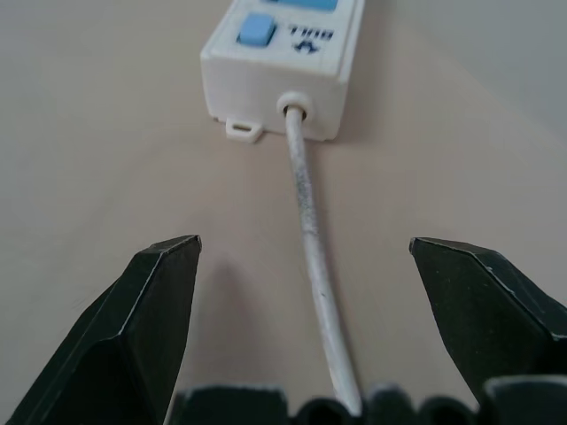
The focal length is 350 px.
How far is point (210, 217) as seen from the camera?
13.4 centimetres

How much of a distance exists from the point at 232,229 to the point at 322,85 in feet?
0.22

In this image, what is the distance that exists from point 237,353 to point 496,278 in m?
0.07

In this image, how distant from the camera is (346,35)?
0.496 feet

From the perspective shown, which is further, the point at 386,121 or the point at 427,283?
the point at 386,121

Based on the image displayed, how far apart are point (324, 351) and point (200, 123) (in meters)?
0.11

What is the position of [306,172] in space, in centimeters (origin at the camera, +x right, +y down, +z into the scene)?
(1.1, -1.6, 13.7)

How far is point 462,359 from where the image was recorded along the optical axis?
0.08 meters

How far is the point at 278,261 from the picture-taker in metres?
0.13

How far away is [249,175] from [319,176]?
0.03 m

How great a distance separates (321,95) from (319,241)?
2.33 inches

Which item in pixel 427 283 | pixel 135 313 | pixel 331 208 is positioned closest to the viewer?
pixel 135 313

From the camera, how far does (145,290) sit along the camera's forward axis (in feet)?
0.21

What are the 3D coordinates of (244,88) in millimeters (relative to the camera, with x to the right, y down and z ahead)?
(-14, -51, 143)

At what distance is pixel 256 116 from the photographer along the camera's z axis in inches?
6.01

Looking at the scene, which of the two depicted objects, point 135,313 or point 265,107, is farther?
point 265,107

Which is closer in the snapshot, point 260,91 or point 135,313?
point 135,313

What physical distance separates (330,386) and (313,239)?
0.157 feet

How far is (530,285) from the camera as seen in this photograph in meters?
0.07

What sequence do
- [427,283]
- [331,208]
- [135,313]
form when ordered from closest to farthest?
1. [135,313]
2. [427,283]
3. [331,208]

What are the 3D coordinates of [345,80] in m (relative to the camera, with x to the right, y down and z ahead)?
(0.026, -0.051, 0.135)

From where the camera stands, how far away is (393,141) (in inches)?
6.45

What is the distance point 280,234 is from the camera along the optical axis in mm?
132
